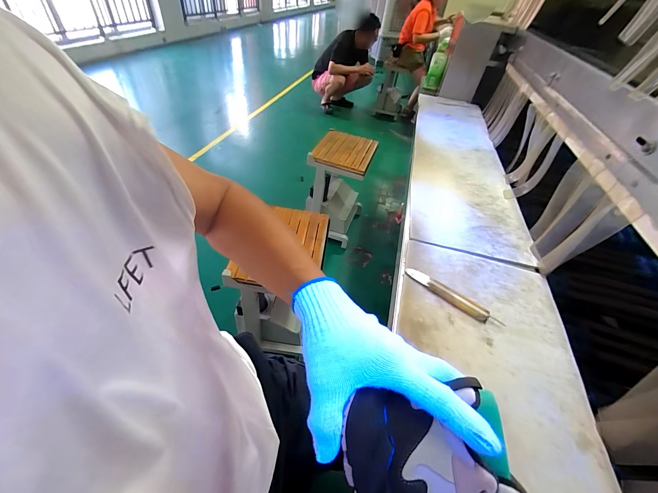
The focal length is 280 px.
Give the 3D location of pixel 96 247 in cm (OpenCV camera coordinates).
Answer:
(-18.9, 0.1, 23.0)

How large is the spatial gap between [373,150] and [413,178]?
0.784 meters

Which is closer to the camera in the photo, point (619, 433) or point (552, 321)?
point (619, 433)

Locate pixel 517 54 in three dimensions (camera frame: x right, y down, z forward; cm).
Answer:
(78.3, -79.7, 117.7)

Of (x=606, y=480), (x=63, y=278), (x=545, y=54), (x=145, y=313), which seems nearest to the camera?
(x=63, y=278)

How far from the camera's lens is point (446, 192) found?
32.94 inches

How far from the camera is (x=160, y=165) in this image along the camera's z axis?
0.266m

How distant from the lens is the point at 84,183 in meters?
0.215

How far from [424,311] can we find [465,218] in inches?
13.76

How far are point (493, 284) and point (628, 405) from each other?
0.834 ft

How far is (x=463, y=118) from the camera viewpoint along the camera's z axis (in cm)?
130.9

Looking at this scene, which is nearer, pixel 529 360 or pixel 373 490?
pixel 373 490

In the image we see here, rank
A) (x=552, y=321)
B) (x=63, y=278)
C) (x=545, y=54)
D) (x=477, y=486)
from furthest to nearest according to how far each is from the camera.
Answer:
(x=545, y=54)
(x=552, y=321)
(x=477, y=486)
(x=63, y=278)

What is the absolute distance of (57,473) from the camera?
6.71 inches

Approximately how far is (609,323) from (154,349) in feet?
2.826

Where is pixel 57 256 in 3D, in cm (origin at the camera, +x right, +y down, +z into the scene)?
(-18.6, 0.7, 19.5)

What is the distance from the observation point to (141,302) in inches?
11.26

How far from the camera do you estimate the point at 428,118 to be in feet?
4.102

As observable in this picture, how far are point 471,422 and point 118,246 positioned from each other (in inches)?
13.09

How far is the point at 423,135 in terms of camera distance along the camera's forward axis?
1142 millimetres

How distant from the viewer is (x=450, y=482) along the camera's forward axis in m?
0.221

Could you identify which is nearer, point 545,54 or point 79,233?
point 79,233

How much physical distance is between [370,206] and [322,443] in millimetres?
1961
